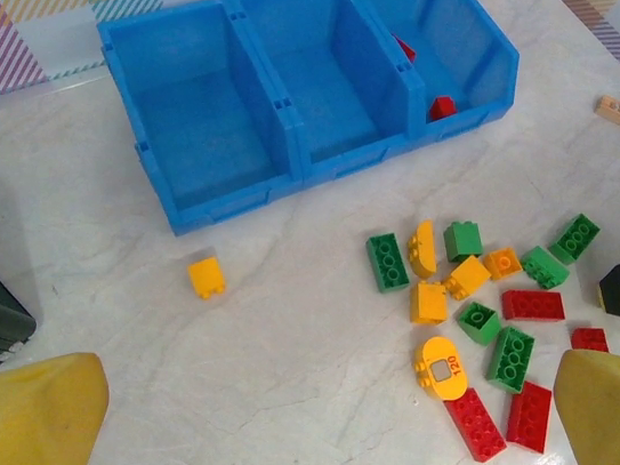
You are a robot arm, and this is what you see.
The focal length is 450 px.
Operator: If the red lego located at (485, 443) gets towed away from the middle of the image, which side goes first, left or right? Format: JSON
Robot: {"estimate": "right"}
Operator: Is the red lego located at (485, 443) in the direction the gripper goes when it moves left in the camera image? Format: JSON
Robot: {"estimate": "no"}
Operator: When a scanner sweeps this picture from top to bottom, does it reach the yellow brick located at (427, 296) later than the red lego located at (485, 443)? Format: JSON
Robot: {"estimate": "no"}
Operator: If horizontal pixel positions are counted from the image's left edge, is the orange lego located at (470, 275)'s value larger or smaller than the gripper's? Format: JSON
Robot: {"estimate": "larger"}
